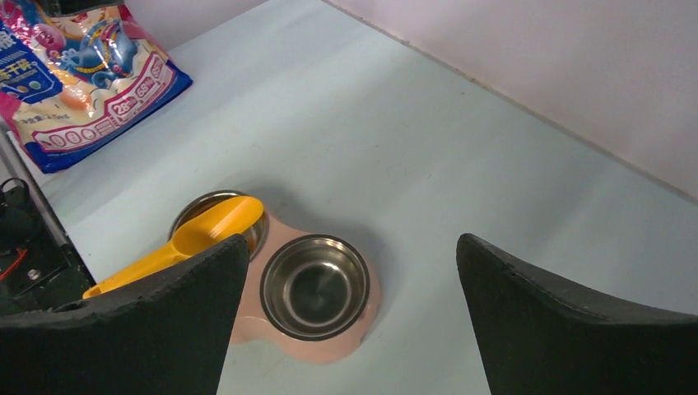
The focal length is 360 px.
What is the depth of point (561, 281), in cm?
9.0
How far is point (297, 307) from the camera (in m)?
0.454
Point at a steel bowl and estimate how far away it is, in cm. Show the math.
Position in the image: (314, 290)
Edges: (260, 287), (369, 287)
Apparent span = 369 - 260 = 109 px
True span: about 13.2 cm
Depth = focal length * true span / apparent span = 360 * 13.2 / 109 = 43.6 cm
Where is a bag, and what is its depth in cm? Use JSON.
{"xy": [90, 74], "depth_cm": 53.8}
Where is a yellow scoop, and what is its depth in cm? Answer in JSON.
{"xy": [229, 218], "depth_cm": 47.8}
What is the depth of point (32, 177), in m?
0.601
